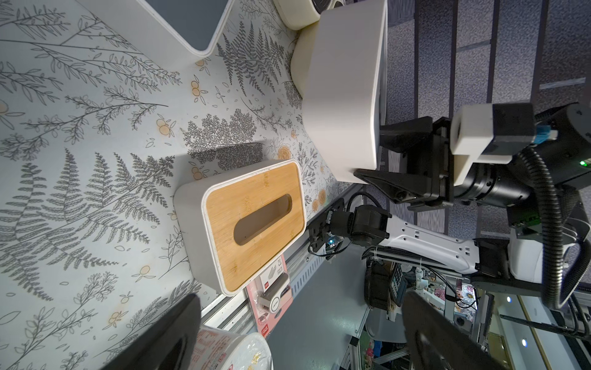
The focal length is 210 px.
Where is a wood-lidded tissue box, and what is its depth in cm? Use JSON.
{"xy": [241, 211], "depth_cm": 24.4}
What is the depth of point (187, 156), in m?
0.248
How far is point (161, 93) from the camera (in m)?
0.223
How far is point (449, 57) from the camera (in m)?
0.589
